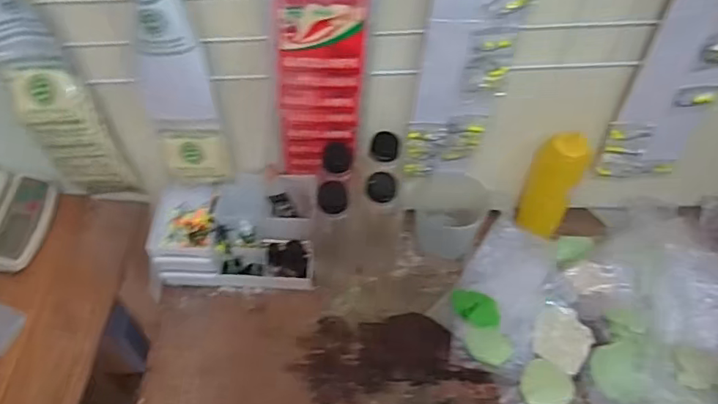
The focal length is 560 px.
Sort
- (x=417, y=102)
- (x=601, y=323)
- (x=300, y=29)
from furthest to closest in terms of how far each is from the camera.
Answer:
(x=601, y=323), (x=417, y=102), (x=300, y=29)

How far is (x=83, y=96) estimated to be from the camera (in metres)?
0.684

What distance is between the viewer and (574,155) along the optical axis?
0.787m

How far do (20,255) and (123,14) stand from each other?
1.217 feet

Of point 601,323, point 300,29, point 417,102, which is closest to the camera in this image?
point 300,29

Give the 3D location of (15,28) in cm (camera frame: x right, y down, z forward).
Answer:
(-39.5, -20.0, 61.3)

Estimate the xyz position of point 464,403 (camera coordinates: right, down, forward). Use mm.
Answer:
(135, 263, 749)

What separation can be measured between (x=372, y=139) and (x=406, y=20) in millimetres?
185

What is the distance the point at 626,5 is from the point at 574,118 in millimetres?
169

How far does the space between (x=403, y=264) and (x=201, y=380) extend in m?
0.341

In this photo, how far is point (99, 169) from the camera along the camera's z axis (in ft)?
2.562

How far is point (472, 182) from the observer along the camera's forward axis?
33.38 inches

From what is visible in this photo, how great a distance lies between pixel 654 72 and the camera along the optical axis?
0.706m

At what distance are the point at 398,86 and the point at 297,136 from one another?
0.504ft

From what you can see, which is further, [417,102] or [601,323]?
[601,323]

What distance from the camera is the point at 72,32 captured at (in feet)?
2.078

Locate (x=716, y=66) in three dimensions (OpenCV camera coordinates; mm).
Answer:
(396, -151, 690)

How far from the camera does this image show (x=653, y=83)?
726mm

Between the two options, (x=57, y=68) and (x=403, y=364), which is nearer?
(x=57, y=68)

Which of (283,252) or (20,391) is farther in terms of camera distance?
(283,252)

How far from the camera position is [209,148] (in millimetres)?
779

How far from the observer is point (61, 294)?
0.735 m

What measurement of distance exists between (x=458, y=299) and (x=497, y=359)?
9.5cm
